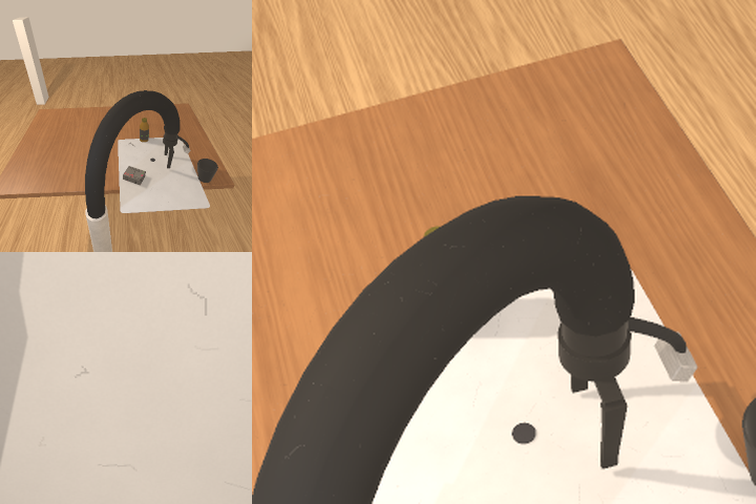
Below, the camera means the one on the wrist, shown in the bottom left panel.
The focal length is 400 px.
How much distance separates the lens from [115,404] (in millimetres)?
96

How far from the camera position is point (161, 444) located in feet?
0.34

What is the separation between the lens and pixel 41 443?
103mm

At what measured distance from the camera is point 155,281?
0.263 feet

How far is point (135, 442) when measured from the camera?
0.10m
